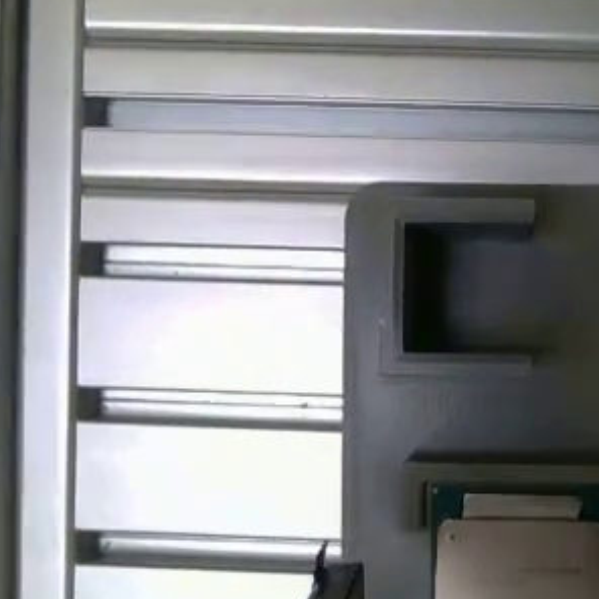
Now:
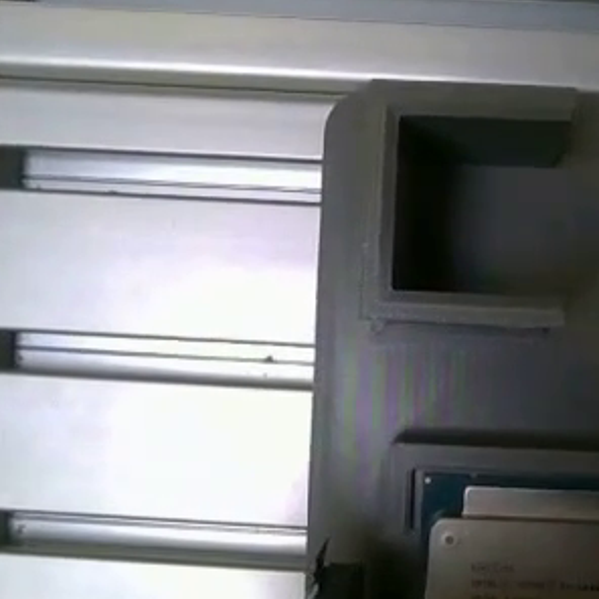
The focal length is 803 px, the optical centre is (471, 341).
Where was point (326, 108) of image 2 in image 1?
[344, 205]
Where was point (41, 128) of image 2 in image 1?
[120, 227]
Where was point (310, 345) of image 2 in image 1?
[339, 395]
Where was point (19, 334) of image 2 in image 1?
[105, 391]
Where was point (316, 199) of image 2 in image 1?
[339, 279]
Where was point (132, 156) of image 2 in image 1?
[192, 247]
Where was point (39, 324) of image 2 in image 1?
[122, 383]
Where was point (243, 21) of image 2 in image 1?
[277, 138]
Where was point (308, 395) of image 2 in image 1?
[339, 435]
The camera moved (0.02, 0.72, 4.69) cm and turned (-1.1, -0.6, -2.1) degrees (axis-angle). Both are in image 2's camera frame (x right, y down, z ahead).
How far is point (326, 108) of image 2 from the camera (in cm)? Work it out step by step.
Same point in image 1: (344, 205)
Lens distortion: small
Corrected for the turn = (344, 205) rotated by (1.1, 0.6, 2.1) degrees = (358, 185)
Disparity in y = 185 − 108 = 77 px
Pixels from centre = 185 − 341 = -156 px
Depth = (focal length × move down − pixels from centre × move ahead) ÷ disparity = (803 × 0.72 − (-156) × 4.69) ÷ 77 = (578.16 − (-731.64)) ÷ 77 = 1309.8 ÷ 77 = 17.0 cm
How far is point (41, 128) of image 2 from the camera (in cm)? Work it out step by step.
Same point in image 1: (120, 227)
Lens distortion: small
Corrected for the turn = (120, 227) rotated by (1.1, 0.6, 2.1) degrees = (134, 199)
Disparity in x = 134 − 41 = 93 px
Pixels from centre = 134 − 471 = -337 px
Depth = (focal length × move right − pixels from centre × move ahead) ÷ disparity = (803 × 0.02 − (-337) × 4.69) ÷ 93 = (16.06 − (-1580.53)) ÷ 93 = 1596.59 ÷ 93 = 17.2 cm
